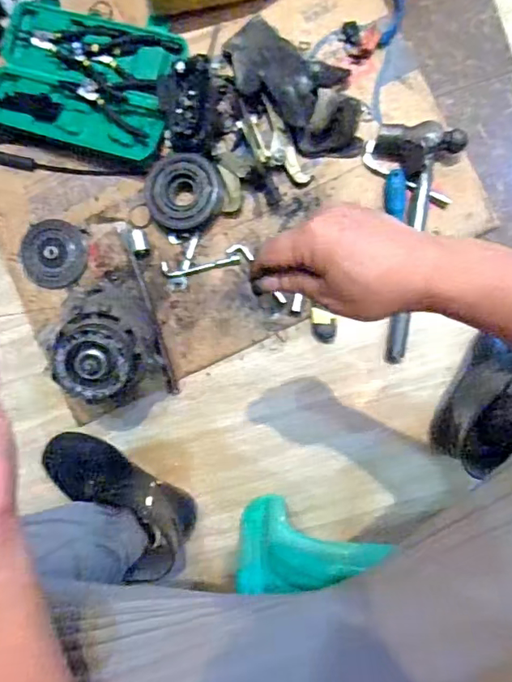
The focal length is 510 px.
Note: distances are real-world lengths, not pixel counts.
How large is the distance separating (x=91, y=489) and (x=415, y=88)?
2.439ft

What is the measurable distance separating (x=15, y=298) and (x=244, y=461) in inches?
18.04

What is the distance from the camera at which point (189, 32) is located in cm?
78.2

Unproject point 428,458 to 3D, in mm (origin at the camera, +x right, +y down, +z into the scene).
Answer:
(246, 169, 724)

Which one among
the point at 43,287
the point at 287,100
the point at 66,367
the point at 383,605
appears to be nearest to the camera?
the point at 383,605

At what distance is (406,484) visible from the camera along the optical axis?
0.732m

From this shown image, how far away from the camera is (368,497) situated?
0.742m

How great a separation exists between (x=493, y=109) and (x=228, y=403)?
587 mm

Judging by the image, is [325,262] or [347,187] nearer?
[325,262]

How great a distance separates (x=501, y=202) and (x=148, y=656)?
28.37 inches

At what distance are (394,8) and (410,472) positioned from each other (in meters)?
0.686

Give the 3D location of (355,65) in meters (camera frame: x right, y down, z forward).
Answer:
(0.149, -0.414, 0.761)

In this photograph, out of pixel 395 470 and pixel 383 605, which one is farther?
pixel 395 470

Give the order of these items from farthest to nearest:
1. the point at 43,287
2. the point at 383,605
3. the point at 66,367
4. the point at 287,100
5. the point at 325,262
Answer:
the point at 43,287
the point at 287,100
the point at 66,367
the point at 383,605
the point at 325,262

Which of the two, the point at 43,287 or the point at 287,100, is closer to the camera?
the point at 287,100

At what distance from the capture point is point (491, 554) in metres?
0.345

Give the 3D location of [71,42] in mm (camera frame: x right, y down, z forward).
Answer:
(-290, -469, 796)

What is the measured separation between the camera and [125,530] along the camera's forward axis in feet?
1.975

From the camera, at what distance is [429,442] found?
2.379 ft

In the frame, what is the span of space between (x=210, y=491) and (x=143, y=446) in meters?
0.123

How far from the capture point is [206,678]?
36.1 centimetres

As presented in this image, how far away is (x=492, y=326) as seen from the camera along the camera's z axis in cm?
31.1

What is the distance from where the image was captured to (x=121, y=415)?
79.3 cm
